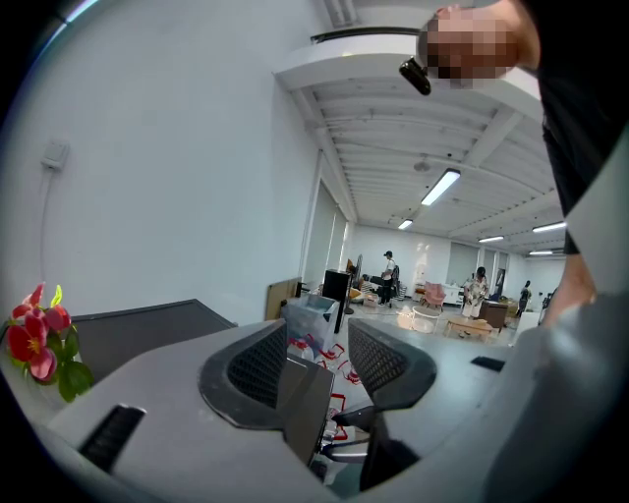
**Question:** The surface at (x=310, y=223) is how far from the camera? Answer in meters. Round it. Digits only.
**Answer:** 1.86

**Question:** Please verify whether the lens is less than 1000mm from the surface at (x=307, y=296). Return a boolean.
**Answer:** False

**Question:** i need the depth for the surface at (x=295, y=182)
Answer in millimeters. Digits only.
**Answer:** 1405

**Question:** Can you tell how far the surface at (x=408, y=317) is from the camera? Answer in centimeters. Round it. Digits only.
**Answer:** 340

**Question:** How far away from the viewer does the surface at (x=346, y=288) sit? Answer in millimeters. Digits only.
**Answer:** 2349

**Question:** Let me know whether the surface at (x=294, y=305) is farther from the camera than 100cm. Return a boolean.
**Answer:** True

